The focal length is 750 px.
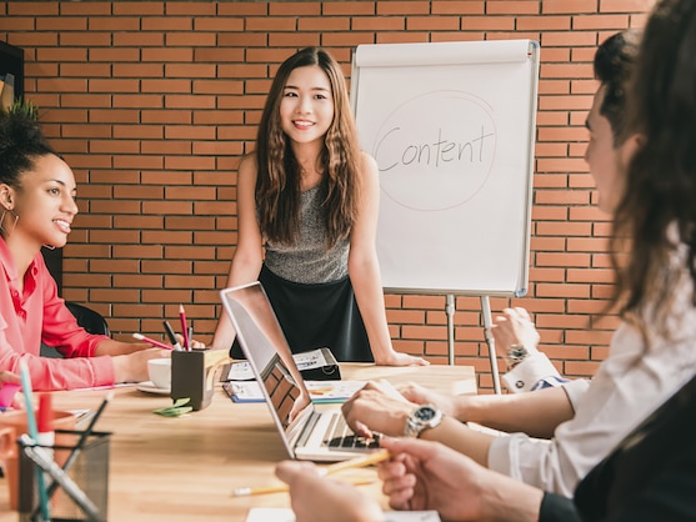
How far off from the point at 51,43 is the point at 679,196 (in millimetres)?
3621

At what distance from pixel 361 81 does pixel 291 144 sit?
664 mm

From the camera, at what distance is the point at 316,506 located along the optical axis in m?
0.81

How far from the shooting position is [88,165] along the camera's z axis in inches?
145

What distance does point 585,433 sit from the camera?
3.30ft

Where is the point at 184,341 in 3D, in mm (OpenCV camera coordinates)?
(-355, 175, 1619)

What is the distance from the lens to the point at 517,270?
109 inches

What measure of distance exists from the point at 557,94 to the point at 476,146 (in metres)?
0.92

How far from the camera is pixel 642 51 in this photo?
67cm

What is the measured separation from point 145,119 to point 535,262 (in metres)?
2.01

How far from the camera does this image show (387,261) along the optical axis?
2.88m

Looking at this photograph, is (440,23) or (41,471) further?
(440,23)

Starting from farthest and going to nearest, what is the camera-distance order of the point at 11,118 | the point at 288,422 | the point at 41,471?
1. the point at 11,118
2. the point at 288,422
3. the point at 41,471

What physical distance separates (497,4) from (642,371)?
2884 millimetres

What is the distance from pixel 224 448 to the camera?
1.22 meters

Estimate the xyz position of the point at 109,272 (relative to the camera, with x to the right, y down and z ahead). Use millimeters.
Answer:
(-1185, 59, 3704)

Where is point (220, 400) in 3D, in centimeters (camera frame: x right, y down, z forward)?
(-27, 29, 157)

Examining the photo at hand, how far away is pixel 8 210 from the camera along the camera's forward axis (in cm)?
196

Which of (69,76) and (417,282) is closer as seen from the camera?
(417,282)

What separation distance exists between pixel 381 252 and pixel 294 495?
2066mm

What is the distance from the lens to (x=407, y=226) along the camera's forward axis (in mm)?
2865

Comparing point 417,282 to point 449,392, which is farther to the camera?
point 417,282

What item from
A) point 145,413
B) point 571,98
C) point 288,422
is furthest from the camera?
point 571,98
